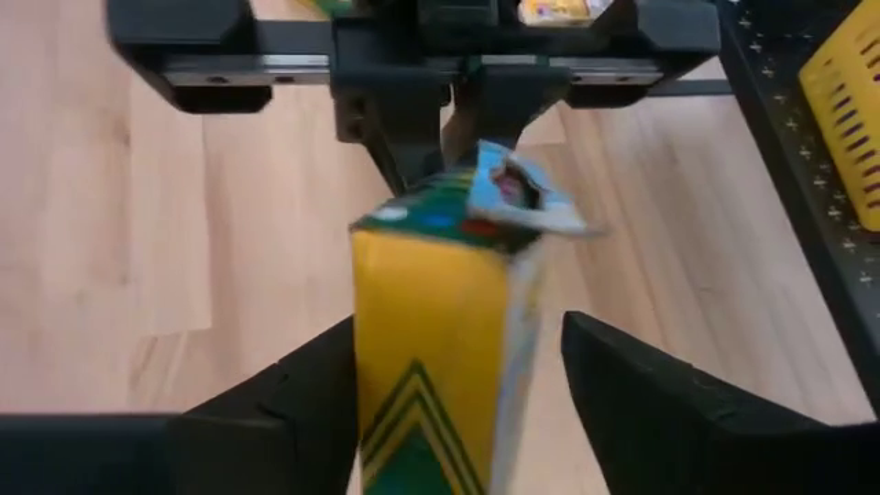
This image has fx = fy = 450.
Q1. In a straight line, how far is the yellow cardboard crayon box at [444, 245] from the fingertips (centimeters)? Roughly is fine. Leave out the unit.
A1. 4

